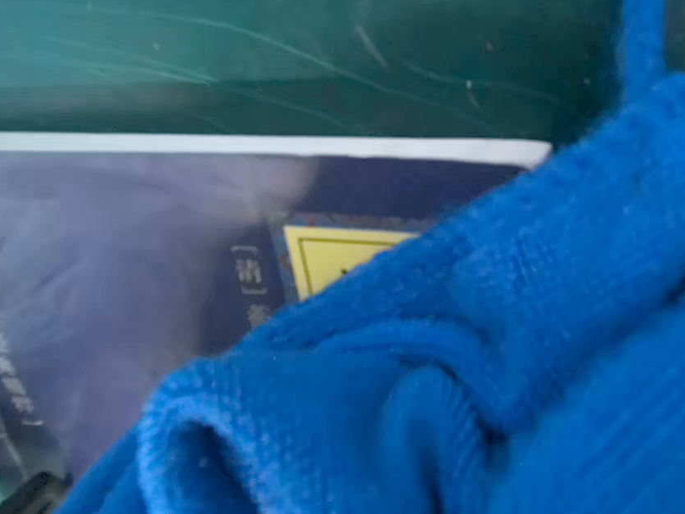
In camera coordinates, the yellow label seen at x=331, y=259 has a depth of 3.8 inches.
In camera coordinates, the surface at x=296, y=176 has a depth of 3.7 inches.
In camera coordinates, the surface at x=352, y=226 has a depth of 3.7 inches.
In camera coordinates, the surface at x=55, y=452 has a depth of 5.8 inches.
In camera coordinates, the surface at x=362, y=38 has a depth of 3.4 inches.
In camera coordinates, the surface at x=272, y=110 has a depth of 3.8 inches.
